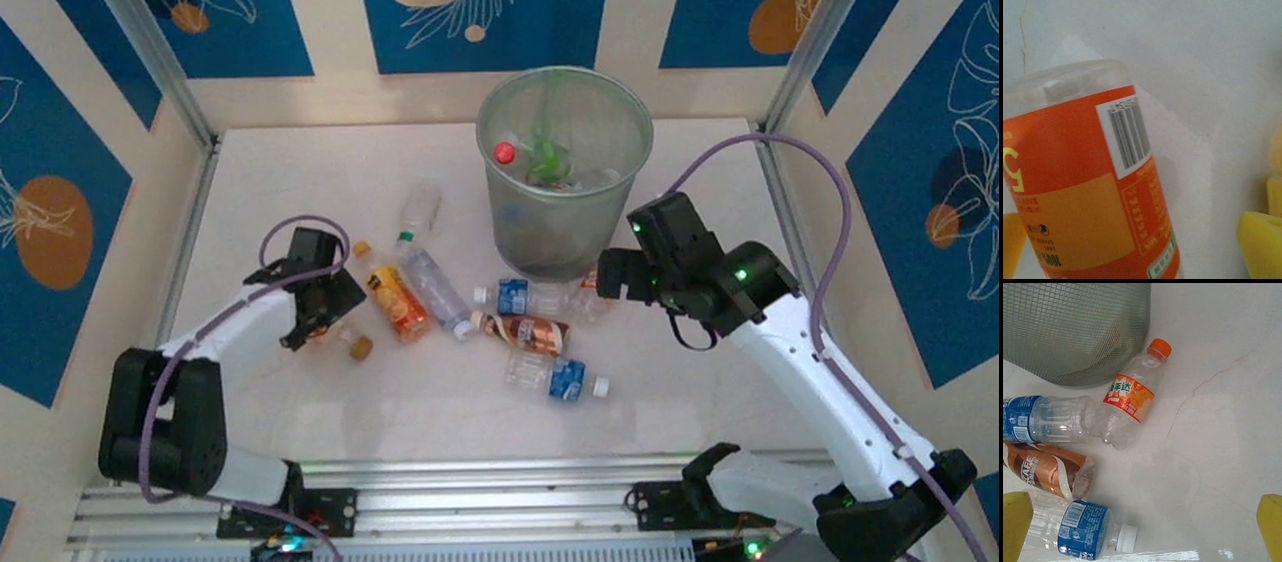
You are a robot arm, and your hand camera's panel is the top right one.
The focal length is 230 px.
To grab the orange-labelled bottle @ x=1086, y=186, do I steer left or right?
With respect to the fingers, the orange-labelled bottle @ x=1086, y=186 is located on the left.
